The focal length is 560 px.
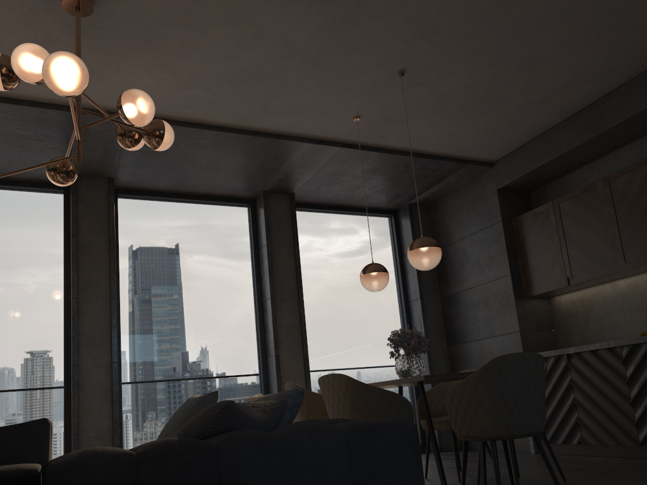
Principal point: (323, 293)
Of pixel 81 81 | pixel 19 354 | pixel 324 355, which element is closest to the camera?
pixel 81 81

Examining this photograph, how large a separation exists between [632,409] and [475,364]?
1.97 meters

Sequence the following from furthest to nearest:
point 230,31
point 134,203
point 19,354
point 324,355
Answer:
point 324,355
point 134,203
point 19,354
point 230,31

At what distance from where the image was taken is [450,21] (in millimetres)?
3687

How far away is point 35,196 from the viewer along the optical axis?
5.38 metres

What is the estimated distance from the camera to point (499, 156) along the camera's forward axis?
233 inches

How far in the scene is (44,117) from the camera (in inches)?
169

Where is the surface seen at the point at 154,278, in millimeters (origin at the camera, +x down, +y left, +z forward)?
(-151, 1726, 5699)

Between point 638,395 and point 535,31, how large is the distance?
289cm

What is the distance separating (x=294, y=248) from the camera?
615cm

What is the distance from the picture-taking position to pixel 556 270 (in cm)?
548

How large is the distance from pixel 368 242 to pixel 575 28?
11.5ft

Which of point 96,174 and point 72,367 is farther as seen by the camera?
point 96,174

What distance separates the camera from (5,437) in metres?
1.54

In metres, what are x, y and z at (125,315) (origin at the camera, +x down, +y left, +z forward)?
(0.22, 1.95, 5.50)

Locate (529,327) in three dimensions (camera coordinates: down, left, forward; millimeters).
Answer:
(351, -2141, 5791)

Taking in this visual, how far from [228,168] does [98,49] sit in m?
1.94

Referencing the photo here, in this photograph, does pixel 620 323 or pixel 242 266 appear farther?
pixel 242 266

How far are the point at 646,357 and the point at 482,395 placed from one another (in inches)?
86.1

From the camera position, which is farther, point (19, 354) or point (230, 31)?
point (19, 354)

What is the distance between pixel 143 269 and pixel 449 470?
11.5ft

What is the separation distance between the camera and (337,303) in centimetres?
655

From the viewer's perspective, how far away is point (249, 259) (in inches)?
244
